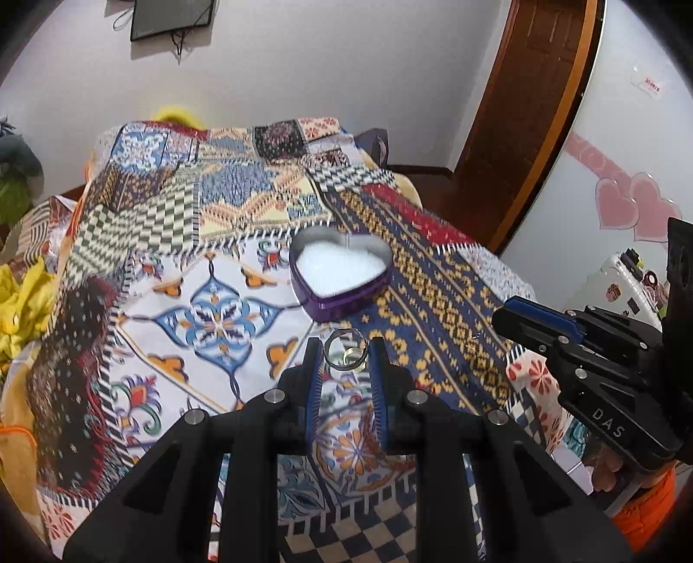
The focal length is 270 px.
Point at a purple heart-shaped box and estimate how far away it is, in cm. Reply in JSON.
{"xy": [323, 309], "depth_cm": 21.8}
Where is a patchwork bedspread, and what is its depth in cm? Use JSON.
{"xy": [179, 311], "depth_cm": 19.7}
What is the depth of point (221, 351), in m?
0.18
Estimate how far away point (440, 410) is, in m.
0.07
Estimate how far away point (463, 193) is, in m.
1.97
